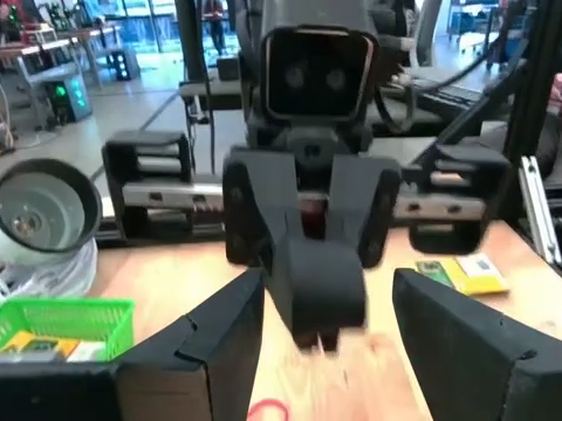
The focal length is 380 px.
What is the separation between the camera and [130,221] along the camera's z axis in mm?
188

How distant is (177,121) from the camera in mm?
3834

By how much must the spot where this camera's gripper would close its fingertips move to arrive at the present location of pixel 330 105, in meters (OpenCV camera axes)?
(0.009, -0.069, 0.067)

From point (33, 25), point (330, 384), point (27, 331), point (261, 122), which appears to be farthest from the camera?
point (33, 25)

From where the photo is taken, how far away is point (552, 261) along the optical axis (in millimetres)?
482

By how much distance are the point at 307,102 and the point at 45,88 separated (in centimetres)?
497.0

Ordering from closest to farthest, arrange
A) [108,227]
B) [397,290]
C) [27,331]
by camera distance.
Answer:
1. [397,290]
2. [27,331]
3. [108,227]

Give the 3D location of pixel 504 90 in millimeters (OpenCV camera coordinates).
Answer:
(292, -157, 484)

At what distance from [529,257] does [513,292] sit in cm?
8.5

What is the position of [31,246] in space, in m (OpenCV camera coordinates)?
(-0.258, 0.037, 0.398)

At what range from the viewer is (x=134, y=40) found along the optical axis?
481.5 centimetres

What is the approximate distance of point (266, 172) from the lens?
0.150 meters

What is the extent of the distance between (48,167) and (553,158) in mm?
1437

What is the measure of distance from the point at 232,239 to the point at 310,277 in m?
0.078

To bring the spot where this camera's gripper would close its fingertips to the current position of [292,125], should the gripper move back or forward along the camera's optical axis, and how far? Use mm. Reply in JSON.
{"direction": "forward", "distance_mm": 69}

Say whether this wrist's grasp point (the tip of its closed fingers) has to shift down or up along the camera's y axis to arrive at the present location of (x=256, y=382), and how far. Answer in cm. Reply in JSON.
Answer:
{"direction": "down", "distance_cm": 14.7}

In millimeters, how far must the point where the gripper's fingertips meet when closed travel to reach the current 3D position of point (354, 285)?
12

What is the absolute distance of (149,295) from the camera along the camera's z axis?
49.1cm

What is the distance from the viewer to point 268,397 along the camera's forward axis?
0.352m

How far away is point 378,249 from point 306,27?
97 mm

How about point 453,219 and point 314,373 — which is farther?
point 314,373

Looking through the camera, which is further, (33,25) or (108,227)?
(33,25)

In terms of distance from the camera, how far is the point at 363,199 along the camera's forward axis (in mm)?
148

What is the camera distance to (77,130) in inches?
159.71

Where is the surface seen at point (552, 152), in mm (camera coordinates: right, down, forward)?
(931, -199, 1257)

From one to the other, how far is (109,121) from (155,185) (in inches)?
174.07

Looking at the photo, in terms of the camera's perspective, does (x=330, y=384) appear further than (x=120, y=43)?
No
